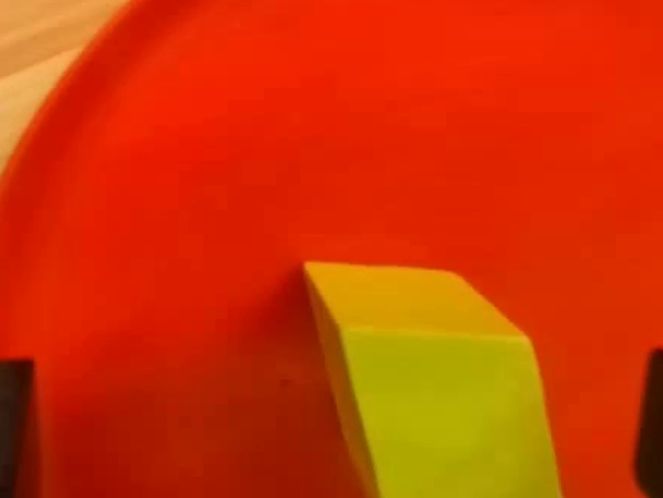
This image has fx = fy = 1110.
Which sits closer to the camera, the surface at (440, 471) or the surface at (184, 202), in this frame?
the surface at (440, 471)
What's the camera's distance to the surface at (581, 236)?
21.1 cm
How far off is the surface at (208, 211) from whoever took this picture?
19.8 cm
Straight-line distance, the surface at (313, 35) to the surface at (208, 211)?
3.5 cm
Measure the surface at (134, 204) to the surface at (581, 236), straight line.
8.1 cm
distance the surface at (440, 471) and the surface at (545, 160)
7.3 cm
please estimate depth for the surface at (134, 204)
19.5 cm
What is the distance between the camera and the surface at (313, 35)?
19.4 cm
